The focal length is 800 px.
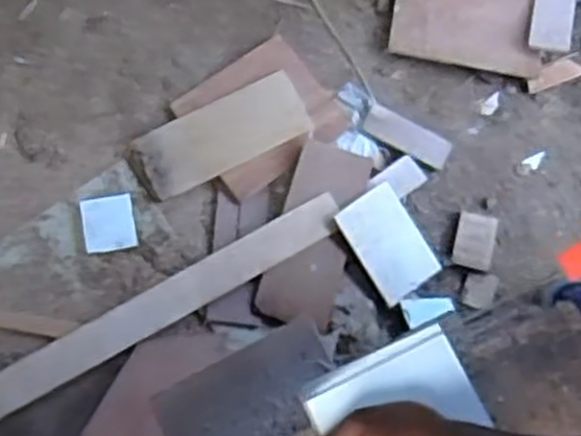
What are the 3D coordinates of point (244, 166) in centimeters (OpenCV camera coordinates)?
(-8.1, -9.1, 138.6)

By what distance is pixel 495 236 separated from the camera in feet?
4.709

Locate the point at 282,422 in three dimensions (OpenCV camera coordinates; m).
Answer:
(-0.011, 0.206, 0.840)

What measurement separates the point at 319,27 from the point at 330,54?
0.057m

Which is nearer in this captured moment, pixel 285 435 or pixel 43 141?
pixel 285 435

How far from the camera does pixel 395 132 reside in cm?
143.0

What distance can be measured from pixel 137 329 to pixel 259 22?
0.594m

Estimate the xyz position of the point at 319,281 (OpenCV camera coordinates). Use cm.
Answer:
(4.5, 10.1, 134.5)

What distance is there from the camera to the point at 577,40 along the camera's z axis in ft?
4.923

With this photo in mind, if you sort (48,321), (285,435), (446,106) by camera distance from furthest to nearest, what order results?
(446,106) > (48,321) > (285,435)

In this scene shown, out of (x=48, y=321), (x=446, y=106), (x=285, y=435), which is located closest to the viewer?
(x=285, y=435)

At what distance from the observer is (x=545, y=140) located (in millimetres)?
1475

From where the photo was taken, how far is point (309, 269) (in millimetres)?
1342

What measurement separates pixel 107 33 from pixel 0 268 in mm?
463

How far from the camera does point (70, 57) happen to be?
141.3cm

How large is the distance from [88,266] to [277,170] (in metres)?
0.364

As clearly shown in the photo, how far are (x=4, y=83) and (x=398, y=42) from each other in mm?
723

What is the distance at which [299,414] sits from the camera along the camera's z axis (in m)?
0.843

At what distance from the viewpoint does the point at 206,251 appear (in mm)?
1369

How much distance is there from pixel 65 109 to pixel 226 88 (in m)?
0.296

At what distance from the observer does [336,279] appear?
1.349 m
